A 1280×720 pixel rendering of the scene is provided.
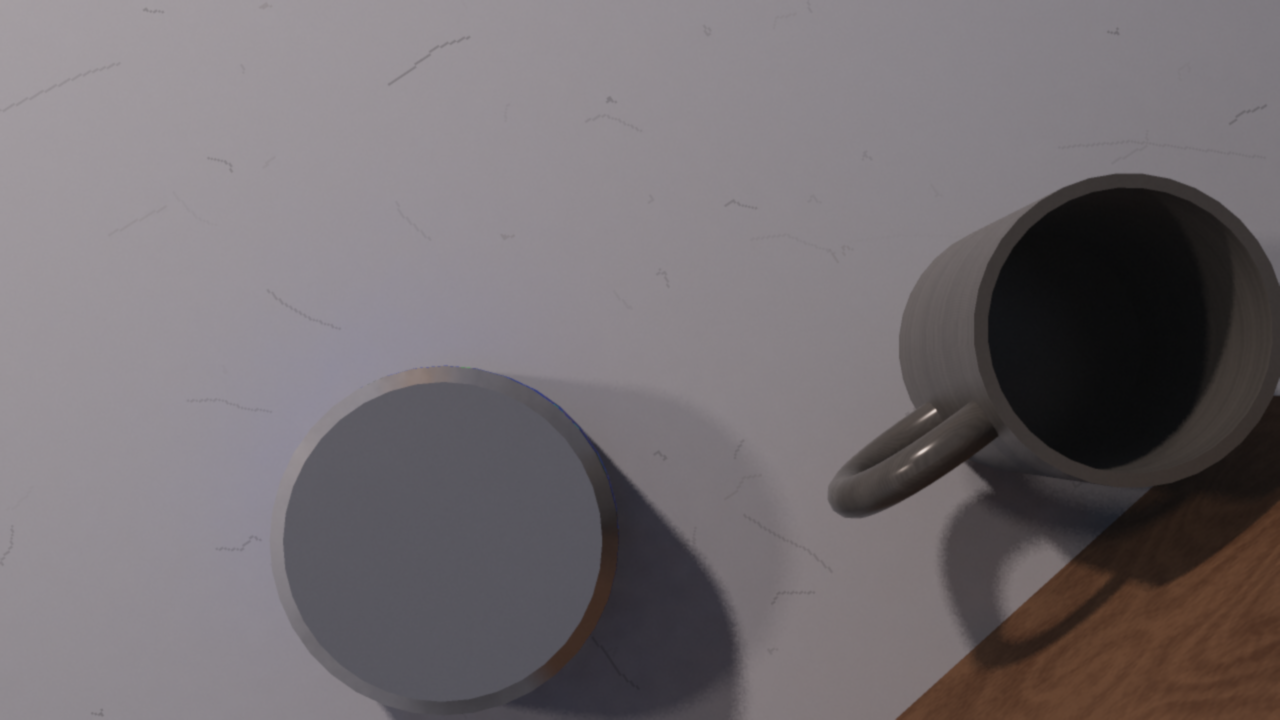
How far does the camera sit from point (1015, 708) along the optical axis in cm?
37.7

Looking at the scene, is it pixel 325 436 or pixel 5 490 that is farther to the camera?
pixel 5 490

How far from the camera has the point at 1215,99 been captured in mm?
449

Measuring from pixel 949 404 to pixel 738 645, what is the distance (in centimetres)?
9.1

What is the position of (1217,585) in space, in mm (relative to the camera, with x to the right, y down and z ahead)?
(119, 46, 347)

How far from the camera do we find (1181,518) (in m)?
0.403

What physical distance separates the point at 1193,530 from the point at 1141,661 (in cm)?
5.7

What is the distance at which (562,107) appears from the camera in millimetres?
446

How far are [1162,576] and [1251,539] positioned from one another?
2.8cm

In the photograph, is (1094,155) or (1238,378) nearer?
(1238,378)

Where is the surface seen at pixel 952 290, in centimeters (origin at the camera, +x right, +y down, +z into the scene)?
(7.1, -1.6, 38.3)

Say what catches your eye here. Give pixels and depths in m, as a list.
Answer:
- mug [1081, 345]: 0.442 m

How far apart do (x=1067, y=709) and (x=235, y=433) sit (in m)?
0.222

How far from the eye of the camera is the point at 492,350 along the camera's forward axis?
44.3 cm

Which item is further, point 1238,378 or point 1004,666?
point 1004,666

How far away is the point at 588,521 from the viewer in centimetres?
40.7

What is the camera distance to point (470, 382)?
0.409 meters

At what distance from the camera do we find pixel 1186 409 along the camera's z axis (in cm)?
39.2
